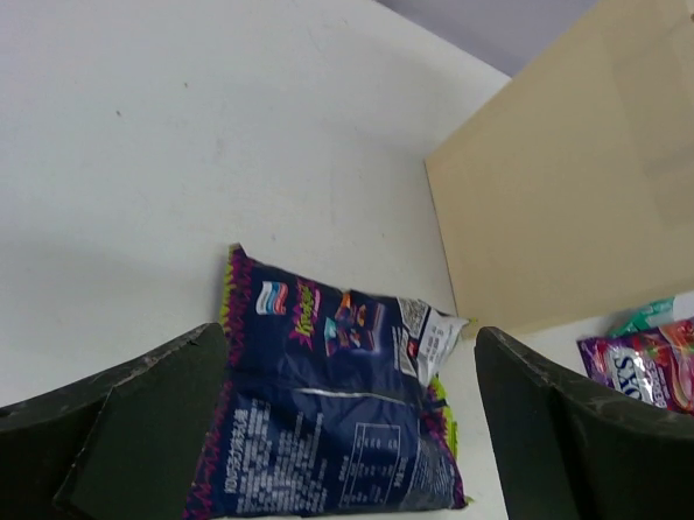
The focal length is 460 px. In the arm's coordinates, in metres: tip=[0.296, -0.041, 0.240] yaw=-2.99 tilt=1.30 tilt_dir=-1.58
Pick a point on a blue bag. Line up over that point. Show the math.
Blue bag: pixel (333, 422)
Spot straight below the gripper: (209, 405)
Error right in the image: about 0.072 m
Error up in the image: about -0.013 m
Image right, in the arm's axes = (cos(yaw), sin(yaw)) = (cos(-2.99), sin(-2.99)) = (-0.989, -0.151)
Image up, in the arm's axes = (-sin(yaw), cos(yaw)) = (0.151, -0.989)
Move = error right * image right + error up * image up = 0.072 * (-0.989, -0.151) + (-0.013) * (0.151, -0.989) = (-0.073, 0.002) m
New position = tip + move = (0.296, -0.041) + (-0.073, 0.002) = (0.223, -0.039) m
Distance to move = sqrt((-0.073)^2 + 0.002^2) = 0.073 m
Lined up before the move (within 0.02 m)? 0.073 >= 0.02, so no
